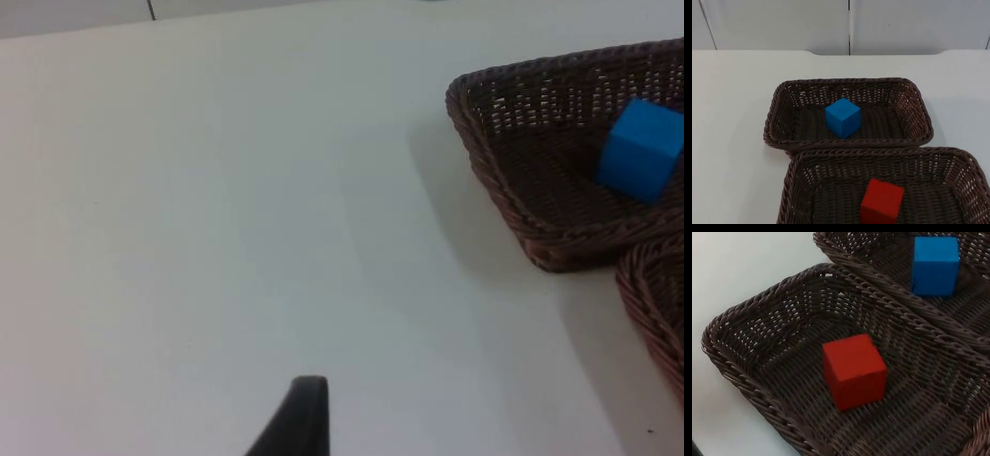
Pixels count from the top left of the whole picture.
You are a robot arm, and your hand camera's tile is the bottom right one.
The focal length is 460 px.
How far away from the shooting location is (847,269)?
0.540 m

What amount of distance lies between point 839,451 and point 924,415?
93mm

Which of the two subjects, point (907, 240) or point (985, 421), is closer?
point (985, 421)

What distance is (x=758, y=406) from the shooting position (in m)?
0.415

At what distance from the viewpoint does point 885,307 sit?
1.635 feet

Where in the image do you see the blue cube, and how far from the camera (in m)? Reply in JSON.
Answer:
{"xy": [935, 265], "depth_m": 0.542}

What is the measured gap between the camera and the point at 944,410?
457 mm

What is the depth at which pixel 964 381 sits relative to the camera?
0.449m

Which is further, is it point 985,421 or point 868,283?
point 868,283

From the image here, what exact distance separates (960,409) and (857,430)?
10.3 centimetres

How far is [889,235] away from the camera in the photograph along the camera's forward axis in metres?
0.659

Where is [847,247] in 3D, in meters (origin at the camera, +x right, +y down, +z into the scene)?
(0.008, -0.125, 0.616)

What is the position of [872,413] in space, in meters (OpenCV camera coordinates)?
(0.032, 0.069, 0.459)

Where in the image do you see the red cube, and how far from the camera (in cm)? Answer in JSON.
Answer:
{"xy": [854, 371], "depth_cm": 42.9}

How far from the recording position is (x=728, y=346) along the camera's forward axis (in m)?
0.488

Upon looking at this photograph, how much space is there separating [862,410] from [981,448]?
131 millimetres

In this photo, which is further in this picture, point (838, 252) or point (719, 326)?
point (838, 252)

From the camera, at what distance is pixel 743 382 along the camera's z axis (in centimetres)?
42.6
